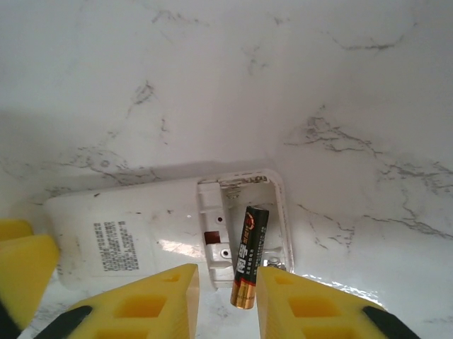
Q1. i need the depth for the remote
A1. Roughly 13.2 centimeters

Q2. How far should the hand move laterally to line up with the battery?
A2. Right by 0.8 centimeters

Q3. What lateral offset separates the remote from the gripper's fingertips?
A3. Left by 4.4 centimeters

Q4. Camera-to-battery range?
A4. Roughly 11.8 centimeters

